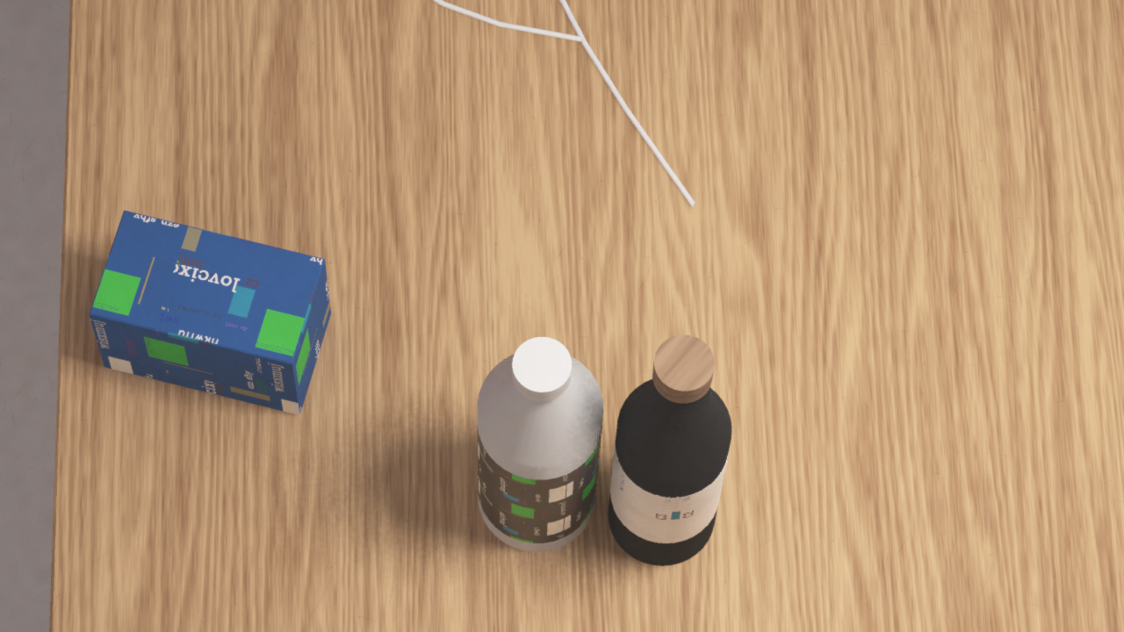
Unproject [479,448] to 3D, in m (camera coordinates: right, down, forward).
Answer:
(-0.043, 0.070, 1.740)

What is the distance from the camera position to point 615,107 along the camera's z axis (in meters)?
1.932

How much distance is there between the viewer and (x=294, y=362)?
70.36 inches

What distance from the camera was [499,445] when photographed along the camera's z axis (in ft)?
5.570

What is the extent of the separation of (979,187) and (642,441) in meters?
0.339

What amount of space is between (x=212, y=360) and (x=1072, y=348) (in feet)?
1.608

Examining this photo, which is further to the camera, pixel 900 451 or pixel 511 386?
pixel 900 451

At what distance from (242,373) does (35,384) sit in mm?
952

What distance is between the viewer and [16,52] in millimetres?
2847

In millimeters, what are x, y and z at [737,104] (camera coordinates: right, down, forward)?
(103, -124, 1935)

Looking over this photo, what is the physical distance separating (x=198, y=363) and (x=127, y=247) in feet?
0.248

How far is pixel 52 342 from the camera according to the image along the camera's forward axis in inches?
108.03

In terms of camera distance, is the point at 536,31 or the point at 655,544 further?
the point at 536,31

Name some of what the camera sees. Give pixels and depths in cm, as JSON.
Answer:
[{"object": "bottle", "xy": [670, 457], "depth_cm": 168.3}]

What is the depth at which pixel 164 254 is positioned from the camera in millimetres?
1804

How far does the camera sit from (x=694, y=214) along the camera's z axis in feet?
6.257

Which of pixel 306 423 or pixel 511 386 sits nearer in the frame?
pixel 511 386

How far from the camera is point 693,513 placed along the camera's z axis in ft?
5.746
